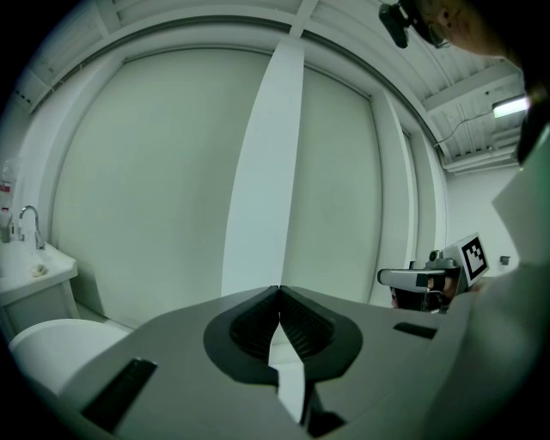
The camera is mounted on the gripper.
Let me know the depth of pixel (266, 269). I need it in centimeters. 43.6 centimeters
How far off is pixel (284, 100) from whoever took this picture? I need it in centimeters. 46.2 centimeters
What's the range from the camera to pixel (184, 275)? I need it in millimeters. 509 millimeters
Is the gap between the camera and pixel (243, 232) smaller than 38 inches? yes
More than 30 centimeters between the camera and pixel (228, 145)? yes
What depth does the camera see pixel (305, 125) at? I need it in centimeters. 69.1 centimeters
